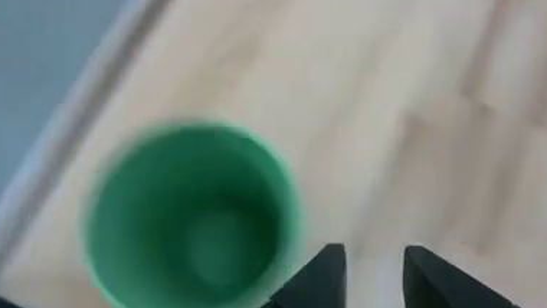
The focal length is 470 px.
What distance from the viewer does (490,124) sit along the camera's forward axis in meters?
0.491

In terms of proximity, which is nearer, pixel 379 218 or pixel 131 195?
pixel 131 195

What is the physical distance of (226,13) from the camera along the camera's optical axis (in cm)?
41.3

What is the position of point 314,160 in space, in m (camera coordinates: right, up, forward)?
(0.033, -0.005, 0.364)

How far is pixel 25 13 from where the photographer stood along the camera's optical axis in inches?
57.82

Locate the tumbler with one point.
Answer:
[189,225]

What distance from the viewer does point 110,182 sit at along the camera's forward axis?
21.3cm

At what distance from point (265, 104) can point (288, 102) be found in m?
0.018

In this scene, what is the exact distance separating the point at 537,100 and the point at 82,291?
48.5 cm

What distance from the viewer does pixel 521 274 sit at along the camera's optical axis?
43.3cm

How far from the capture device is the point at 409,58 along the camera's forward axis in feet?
1.281

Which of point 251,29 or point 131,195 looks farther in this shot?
point 251,29

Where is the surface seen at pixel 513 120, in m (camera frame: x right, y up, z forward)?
(0.266, 0.038, 0.490)

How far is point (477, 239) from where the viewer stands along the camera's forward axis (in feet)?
1.467

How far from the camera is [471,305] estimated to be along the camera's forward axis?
69 millimetres

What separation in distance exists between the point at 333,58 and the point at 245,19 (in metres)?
0.082

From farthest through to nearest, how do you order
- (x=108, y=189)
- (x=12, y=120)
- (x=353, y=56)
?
(x=12, y=120)
(x=353, y=56)
(x=108, y=189)
